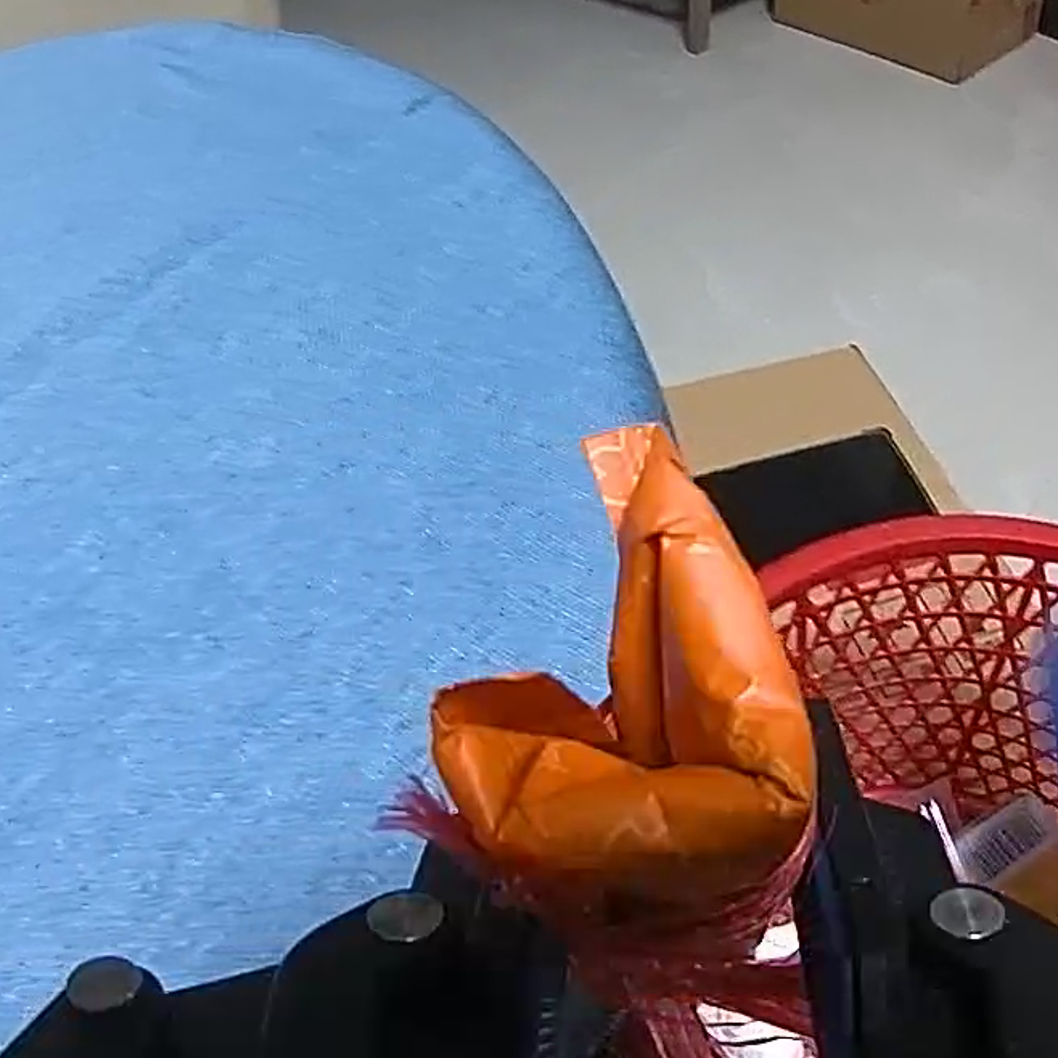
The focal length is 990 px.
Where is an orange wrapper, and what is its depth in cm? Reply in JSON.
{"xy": [656, 798], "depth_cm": 8.3}
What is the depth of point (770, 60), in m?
1.786
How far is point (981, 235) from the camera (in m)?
1.398
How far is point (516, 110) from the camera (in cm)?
165.2
